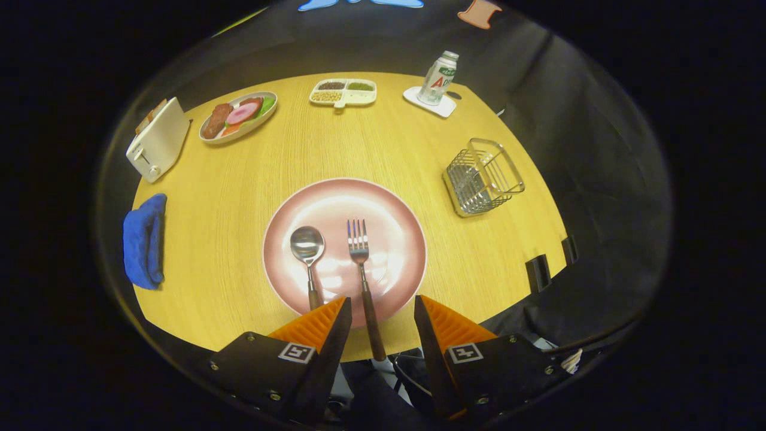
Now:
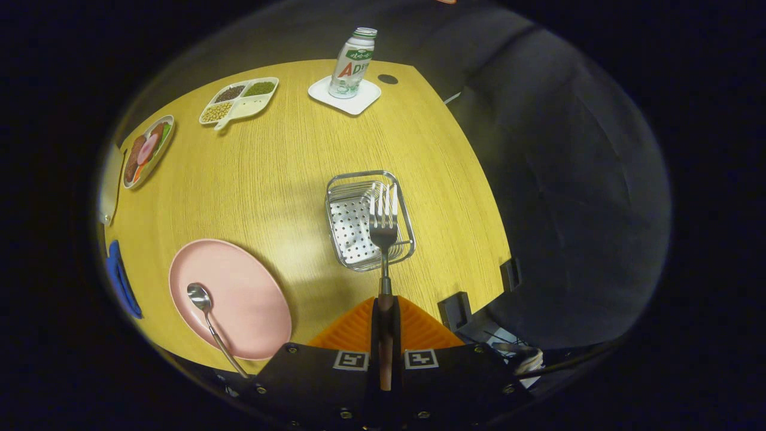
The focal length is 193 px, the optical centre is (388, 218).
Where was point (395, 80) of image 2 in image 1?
[459, 96]
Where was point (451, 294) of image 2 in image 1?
[533, 256]
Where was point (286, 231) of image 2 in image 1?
[414, 187]
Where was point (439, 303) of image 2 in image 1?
[526, 263]
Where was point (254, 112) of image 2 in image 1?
[365, 101]
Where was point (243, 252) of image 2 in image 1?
[380, 196]
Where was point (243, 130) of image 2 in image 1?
[359, 114]
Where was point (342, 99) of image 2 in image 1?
[430, 105]
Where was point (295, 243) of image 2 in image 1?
[423, 197]
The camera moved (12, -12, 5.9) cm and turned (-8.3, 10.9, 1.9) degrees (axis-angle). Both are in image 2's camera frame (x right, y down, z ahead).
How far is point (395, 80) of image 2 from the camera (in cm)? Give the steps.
In image 1: (459, 96)
Lens distortion: too large to triangulate
Depth ≈ 41.2 cm
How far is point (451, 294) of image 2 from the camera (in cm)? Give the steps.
In image 1: (533, 256)
Lens distortion: too large to triangulate
Depth ≈ 30.1 cm
